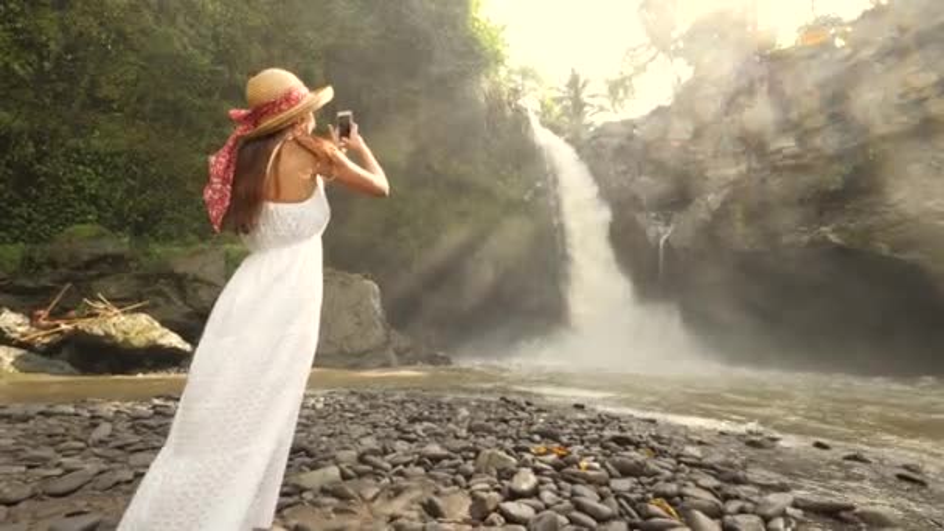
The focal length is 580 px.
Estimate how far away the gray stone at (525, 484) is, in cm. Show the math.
Edges: (509, 482), (538, 482)
True size ≈ 17.9 cm
Apparent size = 538 - 509 = 29 px
Distance = focal length · true size / apparent size = 580 · 17.9 / 29 = 358.0 cm
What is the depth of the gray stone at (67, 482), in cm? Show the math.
Edges: (44, 494), (99, 469)
True size ≈ 37.1 cm
Apparent size = √((99 - 44)² + (494 - 469)²) = 60 px
Distance = focal length · true size / apparent size = 580 · 37.1 / 60 = 358.6 cm
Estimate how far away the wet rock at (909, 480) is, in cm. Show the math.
Edges: (894, 474), (928, 483)
True size ≈ 26.6 cm
Apparent size = √((928 - 894)² + (483 - 474)²) = 35 px
Distance = focal length · true size / apparent size = 580 · 26.6 / 35 = 440.8 cm
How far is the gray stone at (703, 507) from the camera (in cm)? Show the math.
Edges: (682, 500), (723, 512)
True size ≈ 25.5 cm
Apparent size = √((723 - 682)² + (512 - 500)²) = 43 px
Distance = focal length · true size / apparent size = 580 · 25.5 / 43 = 344.0 cm
